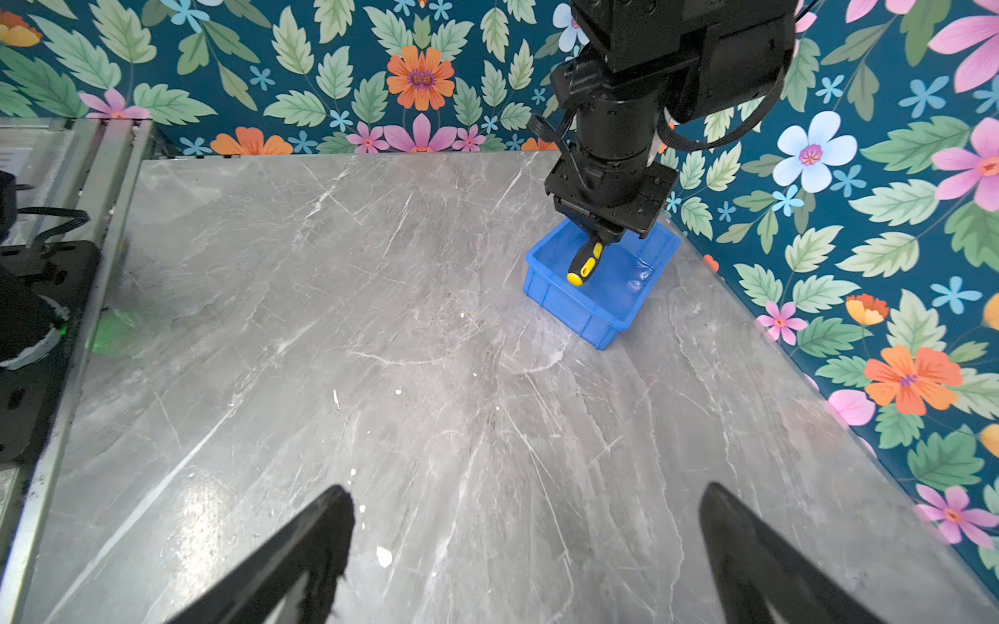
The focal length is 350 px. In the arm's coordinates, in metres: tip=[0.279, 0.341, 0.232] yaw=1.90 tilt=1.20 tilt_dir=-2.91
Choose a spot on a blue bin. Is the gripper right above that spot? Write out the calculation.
Blue bin: at (626, 267)
Where the gripper would land: (442, 582)
Offset right in the picture: about 0.218 m
Offset up in the picture: about 0.340 m
Picture right, in the arm's axes = (cos(yaw), sin(yaw)) = (cos(1.90), sin(1.90)) = (-0.323, 0.946)
Picture up, in the arm's axes = (-sin(yaw), cos(yaw)) = (-0.946, -0.323)
Move = offset right * picture right + offset up * picture up = 0.218 * (-0.323, 0.946) + 0.340 * (-0.946, -0.323) = (-0.392, 0.096) m
New position = tip + move = (0.279, 0.341) + (-0.392, 0.096) = (-0.113, 0.437) m
Distance to move = sqrt((-0.392)^2 + 0.096^2) = 0.404 m
Lined up (within 0.02 m)? 0.404 >= 0.02, so no
